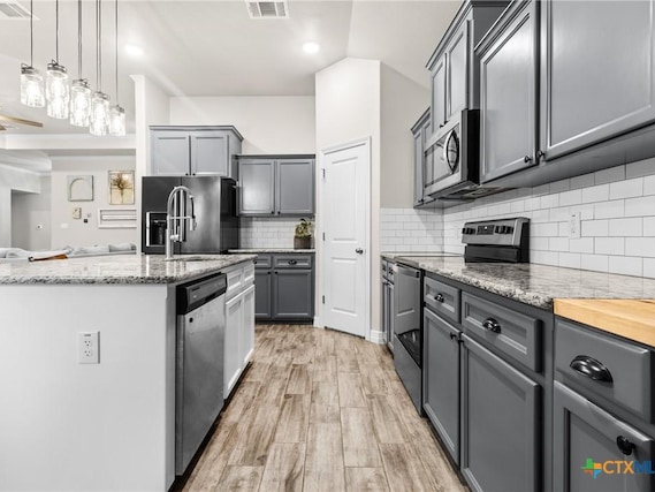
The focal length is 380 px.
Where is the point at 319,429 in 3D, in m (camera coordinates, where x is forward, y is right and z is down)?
(2.13, -0.05, 1.02)

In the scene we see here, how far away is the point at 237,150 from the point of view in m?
5.27

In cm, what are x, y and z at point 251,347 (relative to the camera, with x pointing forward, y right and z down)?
(315, -64, 84)

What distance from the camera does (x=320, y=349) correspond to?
3721 millimetres

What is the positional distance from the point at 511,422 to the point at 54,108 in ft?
9.64

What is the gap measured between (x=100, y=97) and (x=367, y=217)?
2.62 meters

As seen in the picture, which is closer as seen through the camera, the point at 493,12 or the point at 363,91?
the point at 493,12

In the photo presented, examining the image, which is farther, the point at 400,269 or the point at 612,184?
the point at 400,269

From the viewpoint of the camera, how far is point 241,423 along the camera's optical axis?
86.0 inches

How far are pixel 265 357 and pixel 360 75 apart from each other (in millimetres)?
3131

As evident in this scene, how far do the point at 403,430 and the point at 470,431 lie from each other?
719 millimetres

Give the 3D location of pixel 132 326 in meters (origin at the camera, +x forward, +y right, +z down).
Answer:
(1.46, -0.76, 0.31)

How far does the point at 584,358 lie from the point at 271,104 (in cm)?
541

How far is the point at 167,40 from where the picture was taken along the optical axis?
12.8 feet

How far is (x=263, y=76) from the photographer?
4829 millimetres

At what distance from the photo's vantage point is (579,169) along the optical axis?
1727 millimetres

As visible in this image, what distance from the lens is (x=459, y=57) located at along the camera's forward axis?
238 cm

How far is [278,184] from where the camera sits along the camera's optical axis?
5.16 meters

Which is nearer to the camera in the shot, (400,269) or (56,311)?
(56,311)

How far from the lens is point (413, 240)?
13.6 ft

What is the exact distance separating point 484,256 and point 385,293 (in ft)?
4.30

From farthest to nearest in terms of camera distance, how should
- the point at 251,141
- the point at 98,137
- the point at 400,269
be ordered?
the point at 98,137 → the point at 251,141 → the point at 400,269

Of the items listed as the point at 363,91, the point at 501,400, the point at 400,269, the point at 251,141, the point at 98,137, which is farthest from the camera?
the point at 98,137
